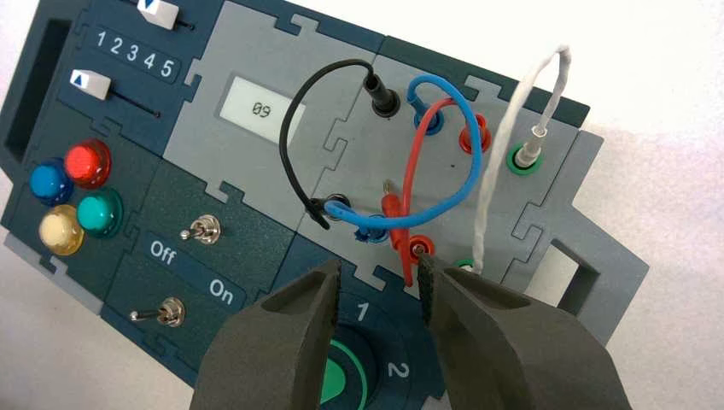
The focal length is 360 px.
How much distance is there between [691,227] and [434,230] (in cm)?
16.6

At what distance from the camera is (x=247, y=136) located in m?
0.200

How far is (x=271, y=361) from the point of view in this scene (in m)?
0.070

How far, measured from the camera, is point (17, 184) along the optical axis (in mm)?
248

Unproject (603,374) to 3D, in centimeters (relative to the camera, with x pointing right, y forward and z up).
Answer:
(4.7, 7.0, -3.4)

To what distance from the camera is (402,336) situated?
0.171m

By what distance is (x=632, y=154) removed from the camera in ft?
0.727

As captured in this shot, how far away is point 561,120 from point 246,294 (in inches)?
6.90

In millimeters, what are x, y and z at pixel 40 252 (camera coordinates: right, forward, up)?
(-213, 240, -33)

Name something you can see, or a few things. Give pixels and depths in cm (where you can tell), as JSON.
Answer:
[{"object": "red wire", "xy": [411, 163]}, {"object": "green-marked knob", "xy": [337, 379], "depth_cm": 15.7}]

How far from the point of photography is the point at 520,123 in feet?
0.525

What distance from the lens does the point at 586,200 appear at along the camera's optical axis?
0.746 feet

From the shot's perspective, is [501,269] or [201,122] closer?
[501,269]

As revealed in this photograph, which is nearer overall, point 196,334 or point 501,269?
point 501,269

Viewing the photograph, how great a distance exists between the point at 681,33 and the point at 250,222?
0.277 meters

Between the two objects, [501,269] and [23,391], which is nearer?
[501,269]

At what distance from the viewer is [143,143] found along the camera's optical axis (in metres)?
0.219

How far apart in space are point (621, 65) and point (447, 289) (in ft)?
0.693
